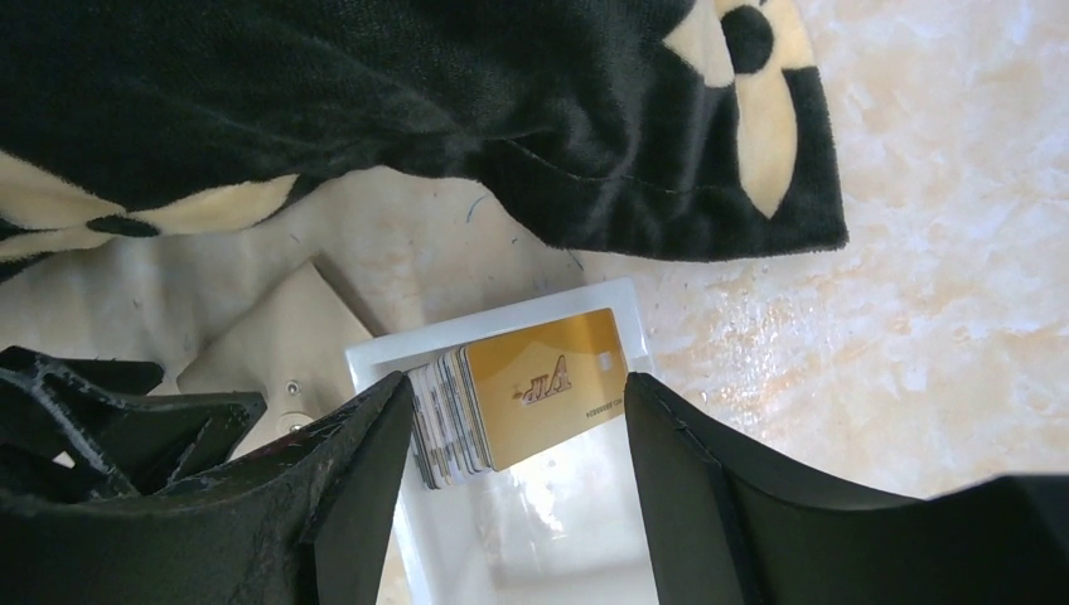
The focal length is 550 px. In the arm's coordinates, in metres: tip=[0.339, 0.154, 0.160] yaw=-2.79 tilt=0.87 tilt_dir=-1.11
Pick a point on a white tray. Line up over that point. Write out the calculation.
White tray: at (528, 536)
Where the gripper would land: (551, 350)
Error right in the image ≈ -0.016 m
Error up in the image ≈ -0.108 m
Image right, in the arm's axes = (cos(yaw), sin(yaw)) = (cos(-2.79), sin(-2.79)) = (-0.939, -0.344)
Image up, in the arm's axes = (-sin(yaw), cos(yaw)) = (0.344, -0.939)
Move = error right × image right + error up × image up = -0.016 × (-0.939, -0.344) + (-0.108) × (0.344, -0.939) = (-0.022, 0.107) m
Target = tip + move = (0.339, 0.154) + (-0.022, 0.107) = (0.317, 0.261) m
Distance to move = √((-0.022)² + 0.107²) = 0.109 m
Lined up before the move (within 0.02 m)? 0.109 ≥ 0.02, so no
